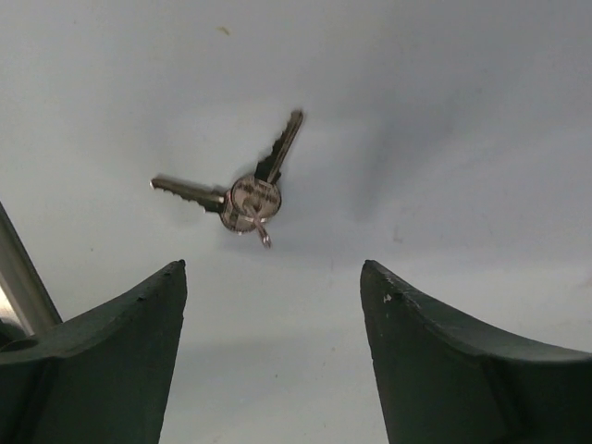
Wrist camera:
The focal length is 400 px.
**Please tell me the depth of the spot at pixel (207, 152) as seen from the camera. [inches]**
The spot at pixel (207, 152) sits about 5.8 inches away.

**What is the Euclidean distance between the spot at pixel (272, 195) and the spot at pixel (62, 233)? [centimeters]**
My estimate is 8.7 centimeters.

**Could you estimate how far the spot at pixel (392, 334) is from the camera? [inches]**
That's 4.3 inches.

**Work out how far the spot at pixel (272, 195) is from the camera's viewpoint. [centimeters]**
15.2 centimeters, roughly.

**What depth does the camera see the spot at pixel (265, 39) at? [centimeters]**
That's 13.1 centimeters.

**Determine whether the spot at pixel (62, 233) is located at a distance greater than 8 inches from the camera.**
nope

